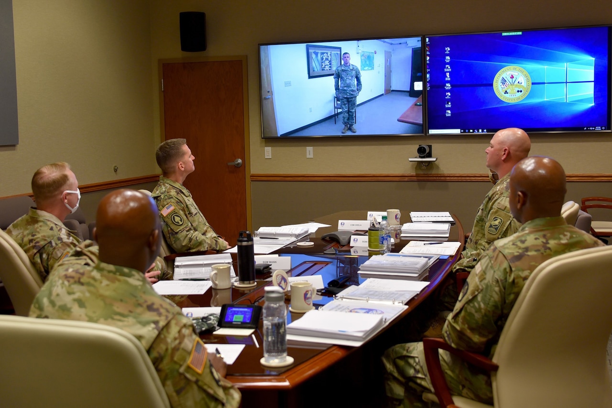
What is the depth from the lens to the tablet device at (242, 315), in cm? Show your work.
Edges: (219, 315), (260, 316)
Real size parallel to the image plane ≈ 13.2 cm
Size in the image = √((260 - 219)² + (316 - 315)²) = 41 px
Focal length ≈ 590 px
Depth = focal length × real size / size in the image = 590 × 13.2 / 41 = 190.0 cm
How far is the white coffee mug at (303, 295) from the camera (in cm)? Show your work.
Edges: (301, 281), (301, 313)
Real size parallel to the image plane ≈ 11.0 cm
Size in the image = 313 - 281 = 32 px
Depth = focal length × real size / size in the image = 590 × 11.0 / 32 = 202.8 cm
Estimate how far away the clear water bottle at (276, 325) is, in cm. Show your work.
Edges: (274, 286), (275, 363)
Real size parallel to the image plane ≈ 21.1 cm
Size in the image = √((275 - 274)² + (363 - 286)²) = 77 px
Depth = focal length × real size / size in the image = 590 × 21.1 / 77 = 161.7 cm
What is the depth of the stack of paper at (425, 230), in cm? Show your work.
Edges: (400, 229), (450, 230)
Real size parallel to the image plane ≈ 30.0 cm
Size in the image = √((450 - 400)² + (230 - 229)²) = 50 px
Depth = focal length × real size / size in the image = 590 × 30.0 / 50 = 354.0 cm
